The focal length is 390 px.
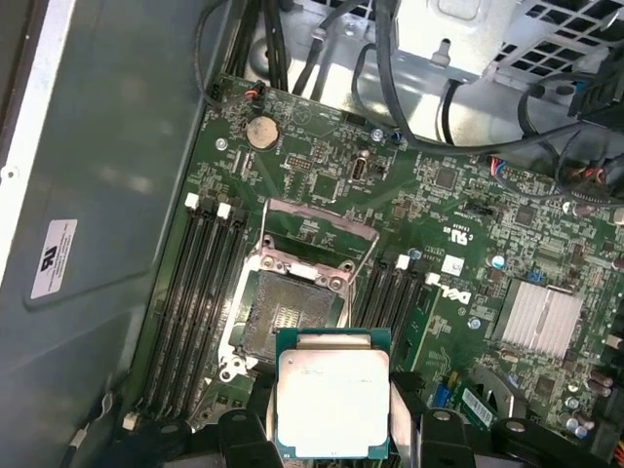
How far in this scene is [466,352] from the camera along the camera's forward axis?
26.1 cm

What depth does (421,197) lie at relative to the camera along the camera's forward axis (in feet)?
0.838

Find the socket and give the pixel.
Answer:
[282,322]

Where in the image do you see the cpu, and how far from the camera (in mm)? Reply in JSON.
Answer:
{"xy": [333, 399], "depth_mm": 149}

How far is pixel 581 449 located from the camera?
9.5 cm

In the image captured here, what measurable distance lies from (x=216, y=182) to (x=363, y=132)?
0.333 ft

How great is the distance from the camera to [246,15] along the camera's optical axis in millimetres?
261

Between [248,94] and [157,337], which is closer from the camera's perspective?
[248,94]

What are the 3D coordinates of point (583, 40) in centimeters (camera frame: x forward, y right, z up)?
(20.8, 14.9, 10.9)

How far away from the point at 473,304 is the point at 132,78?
0.237m

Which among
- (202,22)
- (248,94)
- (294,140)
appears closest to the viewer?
(202,22)

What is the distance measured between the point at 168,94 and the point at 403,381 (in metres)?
0.174

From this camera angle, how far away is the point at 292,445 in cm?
15.0

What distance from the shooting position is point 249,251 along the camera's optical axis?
10.06 inches

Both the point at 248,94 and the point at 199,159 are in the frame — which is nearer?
the point at 248,94

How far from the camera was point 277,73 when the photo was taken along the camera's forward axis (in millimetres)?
259

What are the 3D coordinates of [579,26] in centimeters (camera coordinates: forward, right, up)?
(19.9, 14.0, 11.1)

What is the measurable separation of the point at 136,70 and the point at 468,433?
179mm

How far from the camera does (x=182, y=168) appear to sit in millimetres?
247
